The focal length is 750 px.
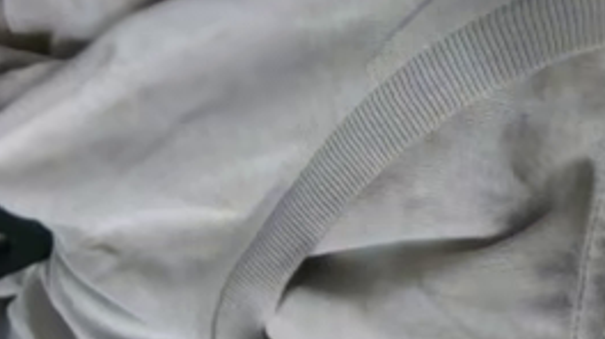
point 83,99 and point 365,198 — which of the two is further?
point 83,99

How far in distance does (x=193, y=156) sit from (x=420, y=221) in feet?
0.21

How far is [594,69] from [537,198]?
3.2cm

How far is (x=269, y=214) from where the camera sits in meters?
0.20

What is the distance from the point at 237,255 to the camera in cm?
20.6

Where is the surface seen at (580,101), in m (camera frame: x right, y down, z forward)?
(0.060, -0.015, 0.156)

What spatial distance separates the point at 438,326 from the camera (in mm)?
180

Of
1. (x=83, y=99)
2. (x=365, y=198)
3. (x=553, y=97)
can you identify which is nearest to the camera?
(x=553, y=97)

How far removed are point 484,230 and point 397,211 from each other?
0.072 ft

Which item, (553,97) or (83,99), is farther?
(83,99)

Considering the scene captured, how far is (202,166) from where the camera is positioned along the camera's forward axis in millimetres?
203

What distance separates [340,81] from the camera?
177mm

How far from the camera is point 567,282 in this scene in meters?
0.16

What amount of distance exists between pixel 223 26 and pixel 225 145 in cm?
2.9

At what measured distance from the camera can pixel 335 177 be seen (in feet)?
0.60

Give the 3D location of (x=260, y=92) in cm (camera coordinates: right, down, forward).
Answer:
(-0.9, -1.8, 18.9)

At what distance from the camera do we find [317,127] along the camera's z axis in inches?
7.21
